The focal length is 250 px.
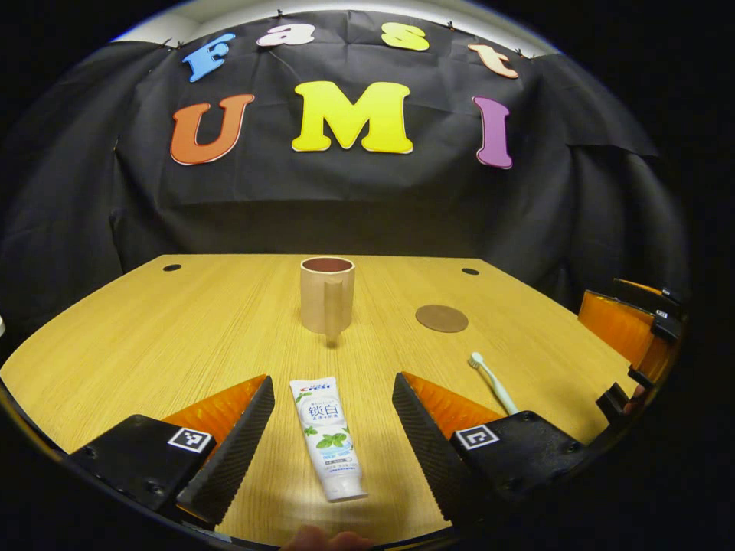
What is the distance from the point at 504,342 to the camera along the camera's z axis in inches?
12.29

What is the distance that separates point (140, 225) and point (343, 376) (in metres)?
0.820

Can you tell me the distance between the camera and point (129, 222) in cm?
48.9

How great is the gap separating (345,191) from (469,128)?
1.545 feet

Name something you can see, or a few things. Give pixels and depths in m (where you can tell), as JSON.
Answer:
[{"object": "toothbrush", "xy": [496, 385], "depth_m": 0.216}, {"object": "cup", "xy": [326, 305], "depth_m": 0.278}, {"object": "coaster", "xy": [442, 318], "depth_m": 0.368}, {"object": "desk", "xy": [153, 345], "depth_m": 0.209}, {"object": "toothpaste", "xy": [328, 440]}]

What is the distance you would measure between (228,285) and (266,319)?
166 mm

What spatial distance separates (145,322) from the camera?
247 millimetres

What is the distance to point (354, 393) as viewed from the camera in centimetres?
21.3

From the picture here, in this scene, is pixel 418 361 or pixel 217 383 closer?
pixel 217 383

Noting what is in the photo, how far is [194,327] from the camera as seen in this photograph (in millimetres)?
271

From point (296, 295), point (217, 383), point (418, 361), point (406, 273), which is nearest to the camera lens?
point (217, 383)

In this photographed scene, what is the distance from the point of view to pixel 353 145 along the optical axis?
59.4 cm

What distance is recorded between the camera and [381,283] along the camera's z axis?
496 mm

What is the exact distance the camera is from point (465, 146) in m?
0.611

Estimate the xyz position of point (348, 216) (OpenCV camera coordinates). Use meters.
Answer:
(-0.050, -0.187, 0.667)

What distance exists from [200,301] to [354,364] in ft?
0.939

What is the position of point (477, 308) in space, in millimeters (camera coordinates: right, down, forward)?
(203, 67, 414)

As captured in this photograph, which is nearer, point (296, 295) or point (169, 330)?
point (169, 330)
